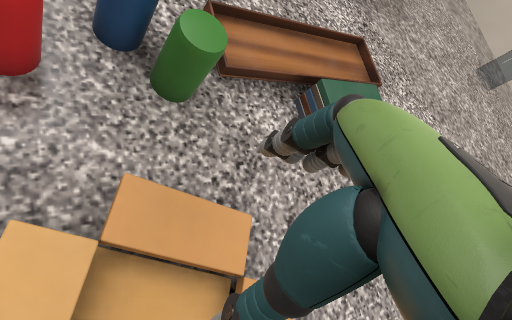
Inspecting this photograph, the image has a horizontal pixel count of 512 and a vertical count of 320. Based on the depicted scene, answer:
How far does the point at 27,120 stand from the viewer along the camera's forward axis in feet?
0.921

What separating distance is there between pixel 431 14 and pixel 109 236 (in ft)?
3.344

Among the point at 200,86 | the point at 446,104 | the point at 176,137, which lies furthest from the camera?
the point at 446,104

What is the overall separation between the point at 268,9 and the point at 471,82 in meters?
0.686

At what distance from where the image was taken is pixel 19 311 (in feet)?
0.696

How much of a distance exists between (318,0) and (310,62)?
180 mm

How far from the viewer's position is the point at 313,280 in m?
0.104

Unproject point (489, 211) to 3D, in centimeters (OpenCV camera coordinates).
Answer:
(5.3, 1.2, 7.5)

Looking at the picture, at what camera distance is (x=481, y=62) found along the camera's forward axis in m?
1.012

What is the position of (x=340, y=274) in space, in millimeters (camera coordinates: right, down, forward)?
(25, 34, 98)

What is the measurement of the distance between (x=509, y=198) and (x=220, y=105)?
345 mm

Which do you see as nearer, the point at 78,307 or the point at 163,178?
the point at 78,307

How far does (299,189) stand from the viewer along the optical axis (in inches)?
16.51

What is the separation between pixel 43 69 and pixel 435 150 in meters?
0.334

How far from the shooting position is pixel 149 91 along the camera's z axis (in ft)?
1.161

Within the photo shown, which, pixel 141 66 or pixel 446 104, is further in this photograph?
pixel 446 104

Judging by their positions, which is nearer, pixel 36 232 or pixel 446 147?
pixel 446 147

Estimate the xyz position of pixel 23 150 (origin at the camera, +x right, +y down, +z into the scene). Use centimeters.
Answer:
(-19.2, -0.8, 27.1)

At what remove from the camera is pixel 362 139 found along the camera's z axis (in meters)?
0.110

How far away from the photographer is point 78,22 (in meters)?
0.339

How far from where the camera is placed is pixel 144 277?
281 millimetres

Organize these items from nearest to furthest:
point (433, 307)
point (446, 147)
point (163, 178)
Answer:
point (433, 307)
point (446, 147)
point (163, 178)

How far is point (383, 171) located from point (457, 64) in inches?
38.69
